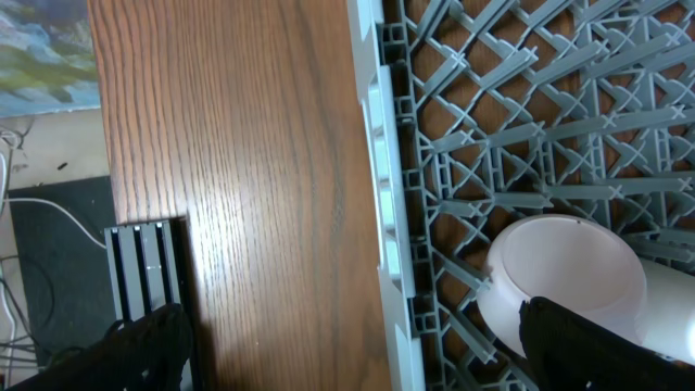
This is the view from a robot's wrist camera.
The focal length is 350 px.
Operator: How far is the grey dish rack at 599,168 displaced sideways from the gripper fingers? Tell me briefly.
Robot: Probably 9.2 inches right.
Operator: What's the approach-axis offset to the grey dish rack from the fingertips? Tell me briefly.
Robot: The grey dish rack: 9.3 inches.
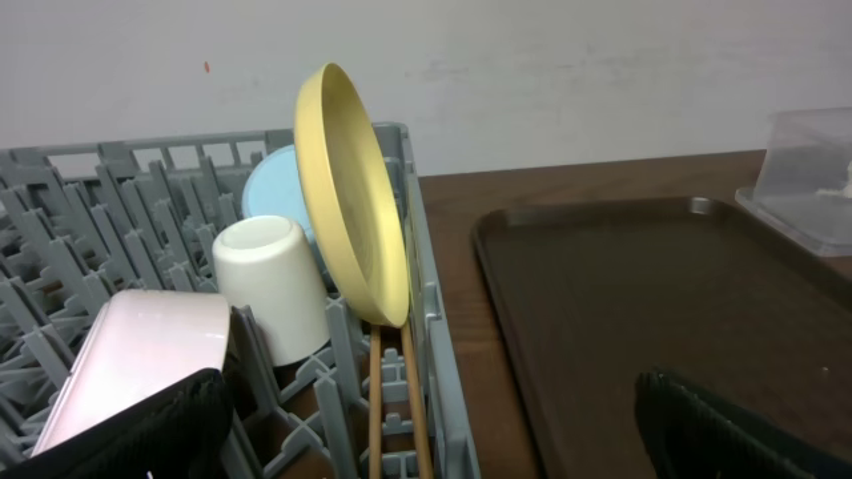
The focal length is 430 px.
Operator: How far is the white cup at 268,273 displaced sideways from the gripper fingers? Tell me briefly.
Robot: Probably 3.9 inches left.
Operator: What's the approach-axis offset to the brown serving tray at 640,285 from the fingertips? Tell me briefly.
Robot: The brown serving tray: 10.2 inches.
